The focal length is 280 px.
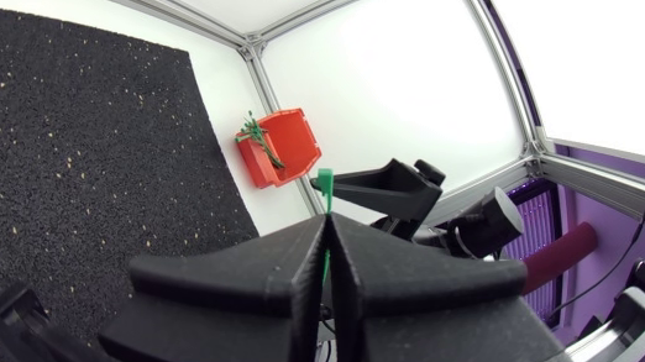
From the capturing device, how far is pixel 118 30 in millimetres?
308

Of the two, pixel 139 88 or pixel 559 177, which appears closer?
pixel 139 88

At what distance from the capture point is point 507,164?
772mm

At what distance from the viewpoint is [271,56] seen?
2.746 feet

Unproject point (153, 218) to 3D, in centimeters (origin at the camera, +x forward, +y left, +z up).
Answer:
(30.4, 20.9, -5.2)

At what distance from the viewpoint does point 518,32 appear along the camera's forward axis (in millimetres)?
566

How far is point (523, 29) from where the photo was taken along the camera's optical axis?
53.4 centimetres

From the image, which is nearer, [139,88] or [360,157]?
[139,88]

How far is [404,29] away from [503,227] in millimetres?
739

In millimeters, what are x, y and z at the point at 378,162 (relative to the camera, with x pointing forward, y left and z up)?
(858, -175, 56)

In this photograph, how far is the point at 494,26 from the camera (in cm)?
65.5

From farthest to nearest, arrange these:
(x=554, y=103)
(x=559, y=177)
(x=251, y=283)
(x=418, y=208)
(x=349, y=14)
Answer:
(x=349, y=14)
(x=559, y=177)
(x=554, y=103)
(x=418, y=208)
(x=251, y=283)

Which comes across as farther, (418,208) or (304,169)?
(304,169)

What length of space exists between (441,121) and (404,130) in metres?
0.121

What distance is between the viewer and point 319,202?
2.933 feet

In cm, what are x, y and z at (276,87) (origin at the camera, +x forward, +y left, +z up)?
(85.9, 15.1, 30.0)

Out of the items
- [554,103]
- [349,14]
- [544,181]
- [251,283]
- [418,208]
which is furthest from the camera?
[544,181]

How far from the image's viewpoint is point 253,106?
0.763 m

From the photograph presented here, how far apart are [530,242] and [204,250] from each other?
318.1cm

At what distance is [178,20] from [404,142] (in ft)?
2.315

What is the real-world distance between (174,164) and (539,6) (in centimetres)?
83.7

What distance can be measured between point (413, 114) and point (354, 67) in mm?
232

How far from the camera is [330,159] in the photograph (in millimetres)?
883
